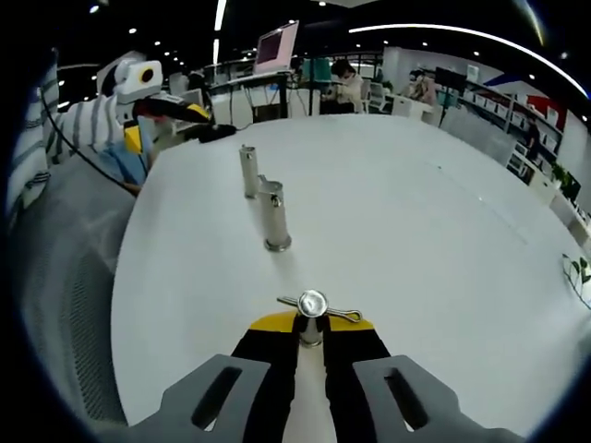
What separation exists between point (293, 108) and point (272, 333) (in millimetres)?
2138

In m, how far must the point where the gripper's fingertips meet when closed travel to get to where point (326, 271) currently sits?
0.047

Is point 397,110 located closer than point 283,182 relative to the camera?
No

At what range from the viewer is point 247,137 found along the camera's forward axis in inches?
17.49

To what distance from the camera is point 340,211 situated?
22.4 centimetres

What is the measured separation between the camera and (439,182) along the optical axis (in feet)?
0.960

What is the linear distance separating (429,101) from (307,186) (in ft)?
15.191

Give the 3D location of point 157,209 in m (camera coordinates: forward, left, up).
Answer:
(0.234, 0.223, 0.025)

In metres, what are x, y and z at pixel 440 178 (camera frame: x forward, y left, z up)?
(0.304, -0.259, 0.090)

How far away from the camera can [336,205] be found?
23.4cm

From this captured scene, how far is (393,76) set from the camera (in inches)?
148.79

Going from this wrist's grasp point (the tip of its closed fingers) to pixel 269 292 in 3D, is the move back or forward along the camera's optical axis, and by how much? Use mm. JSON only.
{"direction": "forward", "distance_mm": 24}

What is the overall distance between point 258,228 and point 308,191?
0.293 ft

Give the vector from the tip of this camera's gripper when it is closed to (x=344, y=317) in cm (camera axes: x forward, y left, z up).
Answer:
(-3.1, -1.7, 1.3)

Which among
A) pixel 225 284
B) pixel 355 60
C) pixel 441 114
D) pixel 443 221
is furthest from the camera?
pixel 355 60

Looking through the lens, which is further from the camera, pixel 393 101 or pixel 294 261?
pixel 393 101

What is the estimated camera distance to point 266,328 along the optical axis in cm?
8.4

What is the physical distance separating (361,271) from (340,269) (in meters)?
0.019

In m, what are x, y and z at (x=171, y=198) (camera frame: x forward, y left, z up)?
(0.252, 0.208, 0.041)

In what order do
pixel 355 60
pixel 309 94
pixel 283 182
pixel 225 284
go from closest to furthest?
1. pixel 225 284
2. pixel 283 182
3. pixel 309 94
4. pixel 355 60

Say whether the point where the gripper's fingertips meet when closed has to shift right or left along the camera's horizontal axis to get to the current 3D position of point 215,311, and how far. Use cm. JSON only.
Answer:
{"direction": "left", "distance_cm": 7.5}

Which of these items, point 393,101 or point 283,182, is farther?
point 393,101

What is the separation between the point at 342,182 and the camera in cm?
27.5

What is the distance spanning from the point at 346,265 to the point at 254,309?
0.087 meters

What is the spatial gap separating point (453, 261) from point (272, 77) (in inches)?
29.69

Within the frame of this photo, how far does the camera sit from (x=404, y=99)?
2.395 m

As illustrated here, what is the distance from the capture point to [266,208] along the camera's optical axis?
0.150 meters
